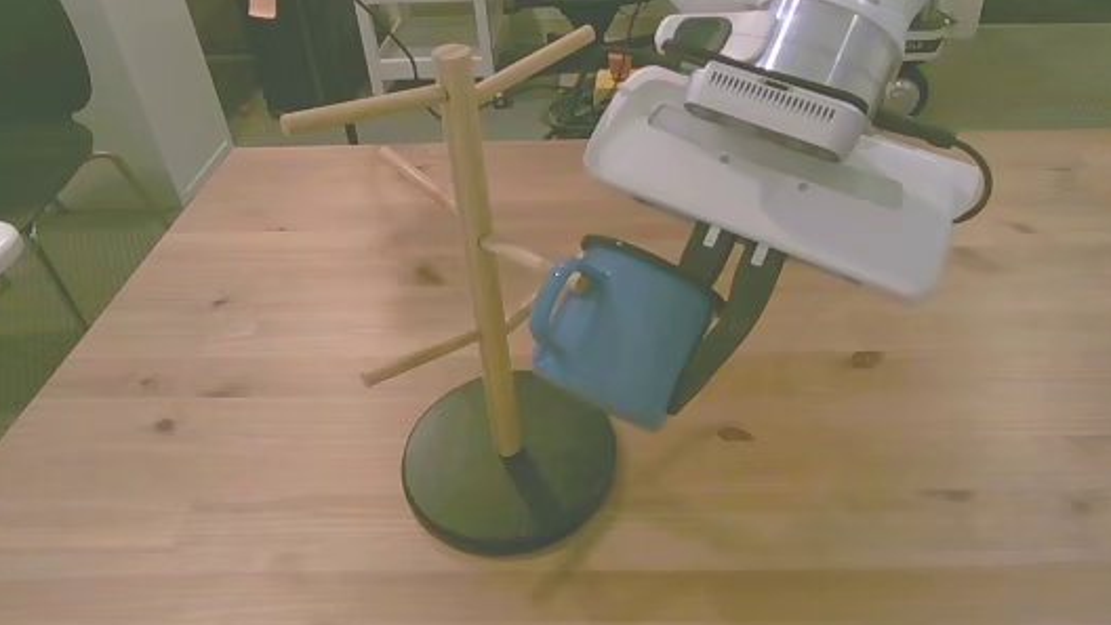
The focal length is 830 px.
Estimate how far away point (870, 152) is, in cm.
43.0
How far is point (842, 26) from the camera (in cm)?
42.9
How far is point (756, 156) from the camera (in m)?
0.446
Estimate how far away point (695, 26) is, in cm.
46.3
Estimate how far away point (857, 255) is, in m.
0.417
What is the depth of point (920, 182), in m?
0.419
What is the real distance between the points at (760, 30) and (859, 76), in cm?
5.7
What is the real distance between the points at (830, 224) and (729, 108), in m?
0.085
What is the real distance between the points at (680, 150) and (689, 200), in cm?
3.0
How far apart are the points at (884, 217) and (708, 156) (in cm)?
9.7
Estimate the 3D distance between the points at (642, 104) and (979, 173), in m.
0.182
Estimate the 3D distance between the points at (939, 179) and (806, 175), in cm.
6.5
